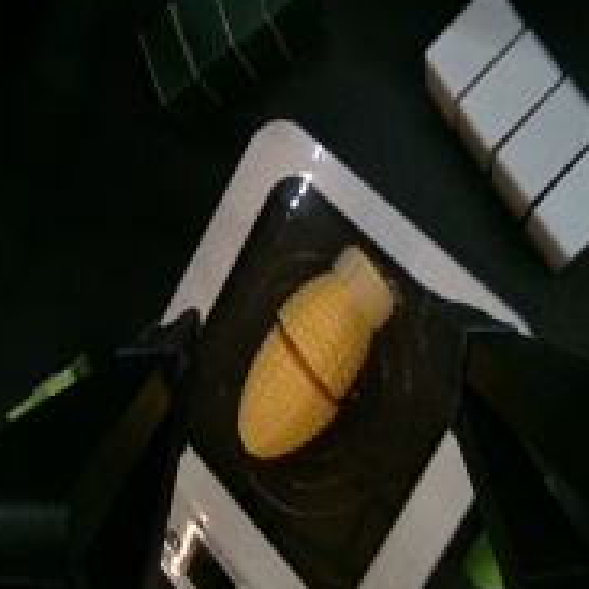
Depth-wise, of the white scale @ column 323, row 516 and point column 519, row 516, the nearer is point column 519, row 516.
The estimated depth of point column 172, row 265 from the camera is 30.4 cm.
Measured from the camera, the closer of point column 329, row 378 and point column 239, row 465 is point column 329, row 378.
The camera is separated from point column 210, row 94 by 27.5 cm.
The camera is separated from point column 317, row 53 by 28.7 cm.
Point column 329, row 378 and the white scale @ column 323, row 516 are 6.8 cm apart.
Measured in 3D, the distance from point column 239, row 465 to point column 210, row 94 is 15.5 cm.
